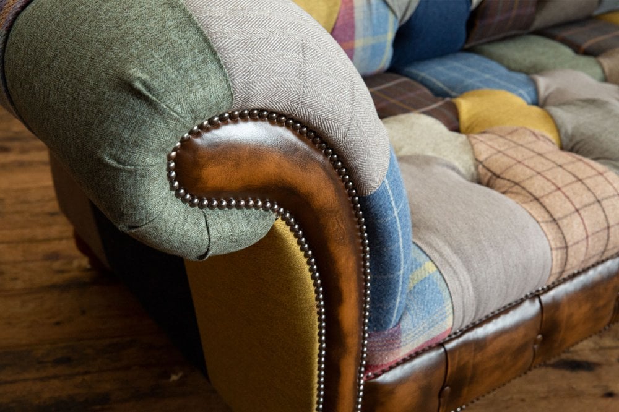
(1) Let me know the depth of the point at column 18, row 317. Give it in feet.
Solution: Roughly 4.9 ft.
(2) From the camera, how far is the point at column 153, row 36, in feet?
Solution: 2.9 ft, roughly.
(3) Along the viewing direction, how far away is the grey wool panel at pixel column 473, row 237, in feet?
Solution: It's 3.8 ft away.
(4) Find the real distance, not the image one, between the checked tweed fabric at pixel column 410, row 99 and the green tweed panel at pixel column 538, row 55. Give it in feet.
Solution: approx 1.0 ft
